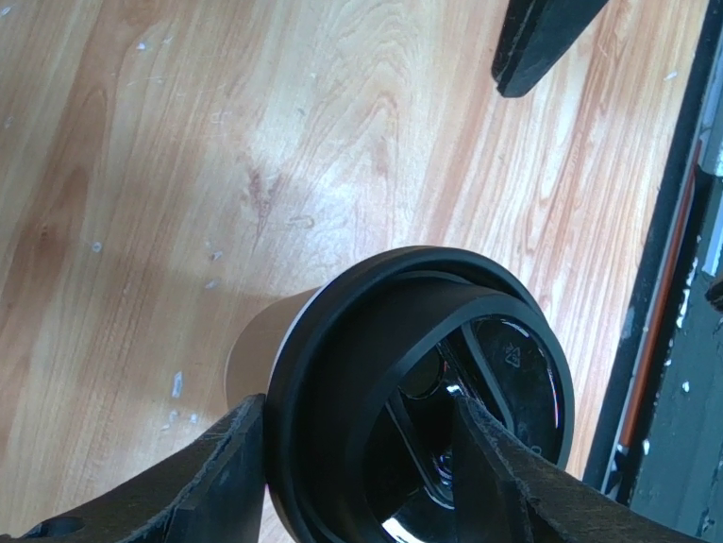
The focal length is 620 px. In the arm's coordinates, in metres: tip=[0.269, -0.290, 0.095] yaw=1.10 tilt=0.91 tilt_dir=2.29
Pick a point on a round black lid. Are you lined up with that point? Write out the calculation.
Round black lid: at (415, 427)
Where the gripper would land if lowered vertically: (358, 418)
Offset right in the picture ~ 0.007 m
Offset up in the picture ~ 0.000 m
Picture right, in the arm's axes = (cos(yaw), sin(yaw)) = (cos(1.10), sin(1.10)) = (0.454, 0.891)
Picture up, in the arm's axes = (-sin(yaw), cos(yaw)) = (-0.891, 0.454)
Move = offset right * picture right + offset up * picture up = 0.007 * (0.454, 0.891) + 0.000 * (-0.891, 0.454) = (0.003, 0.006) m
Target = tip + move = (0.269, -0.290) + (0.003, 0.006) = (0.272, -0.284) m
Distance to move = sqrt(0.003**2 + 0.006**2) = 0.007 m
Lined up (within 0.02 m)? 0.007 < 0.02, so yes
